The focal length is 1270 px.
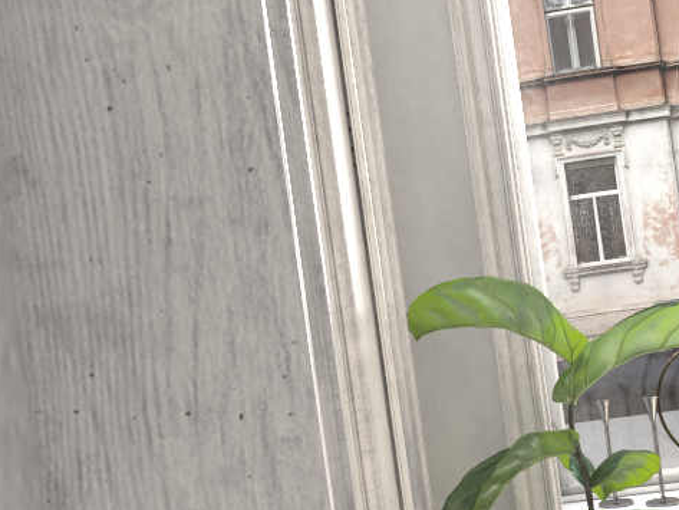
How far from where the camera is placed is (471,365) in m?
3.20

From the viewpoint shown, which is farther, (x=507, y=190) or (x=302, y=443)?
(x=507, y=190)

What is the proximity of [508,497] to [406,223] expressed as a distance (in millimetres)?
731

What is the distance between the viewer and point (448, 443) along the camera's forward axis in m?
3.20

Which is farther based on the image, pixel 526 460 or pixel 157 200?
pixel 526 460

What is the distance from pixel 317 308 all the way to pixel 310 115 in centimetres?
114

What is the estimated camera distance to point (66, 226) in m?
0.23

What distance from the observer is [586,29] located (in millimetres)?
3698

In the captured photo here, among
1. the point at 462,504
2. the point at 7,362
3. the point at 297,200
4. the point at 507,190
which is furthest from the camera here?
the point at 507,190

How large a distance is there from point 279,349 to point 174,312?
0.02m

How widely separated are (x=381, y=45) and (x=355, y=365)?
1096mm

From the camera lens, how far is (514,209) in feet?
10.4

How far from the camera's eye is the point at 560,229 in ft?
12.1

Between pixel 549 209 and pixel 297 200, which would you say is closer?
pixel 297 200

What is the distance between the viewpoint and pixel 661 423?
3673mm

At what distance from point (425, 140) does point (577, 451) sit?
0.90 meters

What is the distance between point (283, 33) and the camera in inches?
51.8

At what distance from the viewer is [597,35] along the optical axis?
3695 millimetres

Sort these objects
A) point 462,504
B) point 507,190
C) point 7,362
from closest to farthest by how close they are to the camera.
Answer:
point 7,362, point 462,504, point 507,190

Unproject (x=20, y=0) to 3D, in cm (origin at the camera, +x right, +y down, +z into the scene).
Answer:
(-6, -5, 23)

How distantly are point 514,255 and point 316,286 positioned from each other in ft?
6.33

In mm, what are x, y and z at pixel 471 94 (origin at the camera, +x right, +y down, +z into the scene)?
(324, -395, 3180)

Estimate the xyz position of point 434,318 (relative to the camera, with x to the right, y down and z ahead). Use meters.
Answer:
(0.20, 0.13, 2.68)
